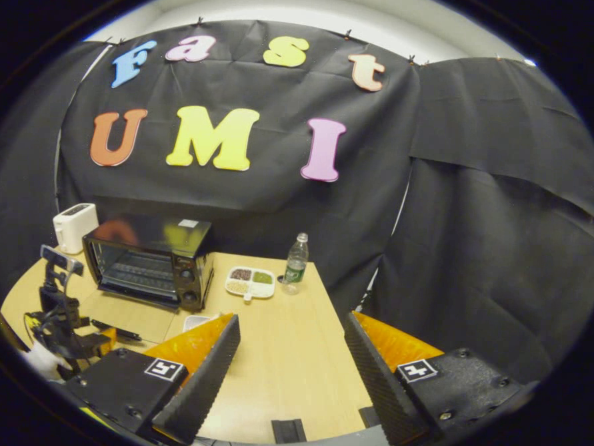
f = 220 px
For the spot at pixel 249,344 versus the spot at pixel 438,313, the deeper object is the spot at pixel 438,313.
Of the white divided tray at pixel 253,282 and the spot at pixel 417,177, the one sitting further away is the spot at pixel 417,177.
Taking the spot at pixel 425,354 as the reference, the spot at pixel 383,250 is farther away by 92 centimetres.
